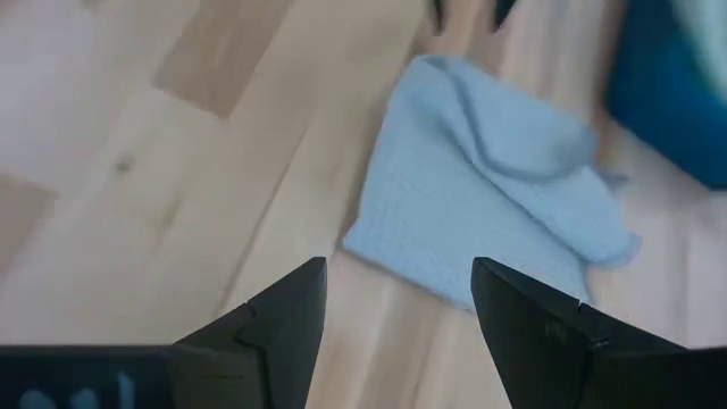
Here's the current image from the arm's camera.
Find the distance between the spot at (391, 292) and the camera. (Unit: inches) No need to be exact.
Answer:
9
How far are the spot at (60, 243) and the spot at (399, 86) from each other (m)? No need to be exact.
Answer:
0.22
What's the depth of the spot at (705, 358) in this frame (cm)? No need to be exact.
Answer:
4
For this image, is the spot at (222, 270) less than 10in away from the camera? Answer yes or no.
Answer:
Yes
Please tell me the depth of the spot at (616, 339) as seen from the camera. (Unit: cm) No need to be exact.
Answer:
6
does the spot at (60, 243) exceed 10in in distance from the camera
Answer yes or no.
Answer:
No
